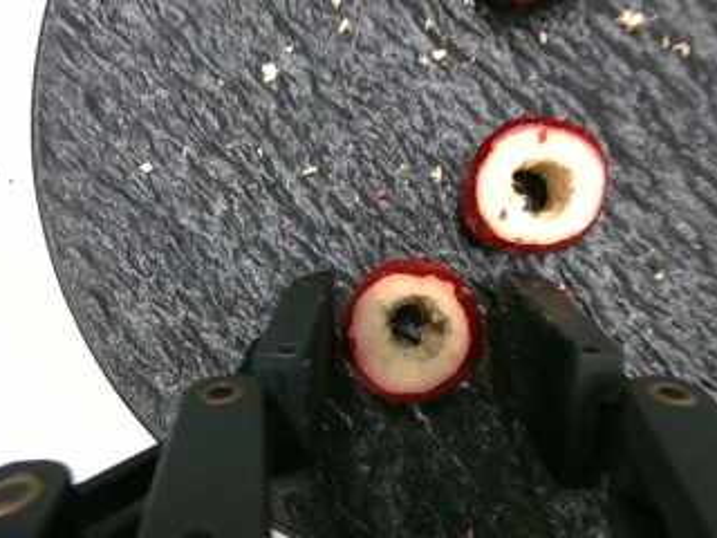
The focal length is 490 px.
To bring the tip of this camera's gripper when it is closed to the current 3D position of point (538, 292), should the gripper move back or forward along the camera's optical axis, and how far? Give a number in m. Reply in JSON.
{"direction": "back", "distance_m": 0.022}

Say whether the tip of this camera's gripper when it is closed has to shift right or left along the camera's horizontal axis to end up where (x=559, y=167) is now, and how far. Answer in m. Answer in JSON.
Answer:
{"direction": "right", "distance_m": 0.028}

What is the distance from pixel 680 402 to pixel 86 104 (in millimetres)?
137

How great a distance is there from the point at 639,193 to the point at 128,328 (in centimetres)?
12.6

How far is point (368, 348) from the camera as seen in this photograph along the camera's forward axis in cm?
10.1

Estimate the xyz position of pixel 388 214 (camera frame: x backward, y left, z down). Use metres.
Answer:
(-0.121, -0.008, -0.014)

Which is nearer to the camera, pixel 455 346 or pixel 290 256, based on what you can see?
pixel 455 346

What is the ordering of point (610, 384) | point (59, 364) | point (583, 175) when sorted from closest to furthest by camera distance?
point (610, 384)
point (583, 175)
point (59, 364)

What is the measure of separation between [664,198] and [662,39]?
3.8cm

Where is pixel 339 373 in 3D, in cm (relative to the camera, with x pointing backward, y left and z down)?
(-11.9, 0.5, 2.5)

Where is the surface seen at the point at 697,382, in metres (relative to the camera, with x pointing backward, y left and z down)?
(-0.106, -0.076, 0.025)

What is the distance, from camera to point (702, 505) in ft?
0.15

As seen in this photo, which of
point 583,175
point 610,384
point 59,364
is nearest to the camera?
point 610,384

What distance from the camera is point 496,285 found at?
117 millimetres

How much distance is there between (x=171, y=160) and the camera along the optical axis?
12.4cm

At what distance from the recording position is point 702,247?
0.357 ft

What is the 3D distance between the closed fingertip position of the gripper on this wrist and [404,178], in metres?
0.03

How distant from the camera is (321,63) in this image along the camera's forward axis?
0.12 metres

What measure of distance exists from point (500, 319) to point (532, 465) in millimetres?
35

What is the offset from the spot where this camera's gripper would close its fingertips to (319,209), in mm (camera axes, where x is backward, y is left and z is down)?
(-11, 23, -21)

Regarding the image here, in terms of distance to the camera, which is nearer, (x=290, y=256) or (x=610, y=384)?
(x=610, y=384)

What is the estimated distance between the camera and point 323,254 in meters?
0.12

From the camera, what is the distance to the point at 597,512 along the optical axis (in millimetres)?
103

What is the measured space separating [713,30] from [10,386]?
207 millimetres

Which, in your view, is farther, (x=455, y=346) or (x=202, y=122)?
(x=202, y=122)

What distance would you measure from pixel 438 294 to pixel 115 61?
9.8 cm

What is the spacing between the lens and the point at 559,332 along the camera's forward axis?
0.07 metres
